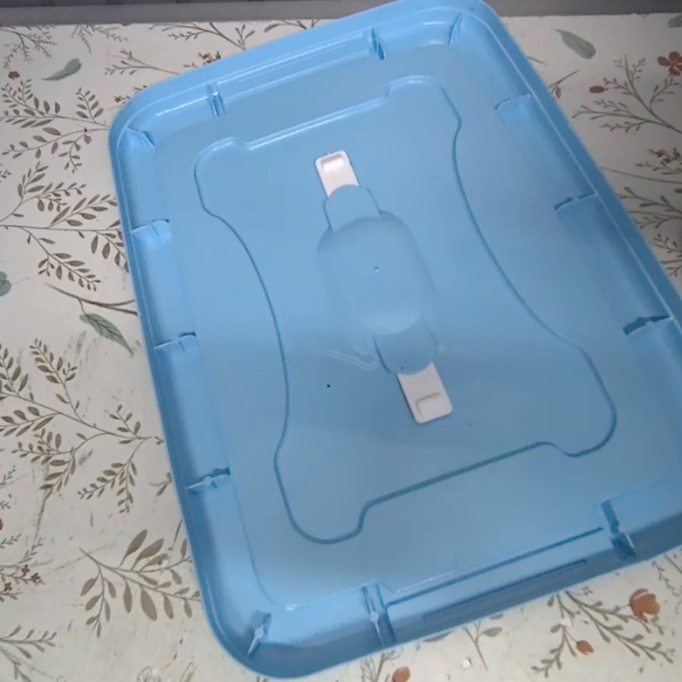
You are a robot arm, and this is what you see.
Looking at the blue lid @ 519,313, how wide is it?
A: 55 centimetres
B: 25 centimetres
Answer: B
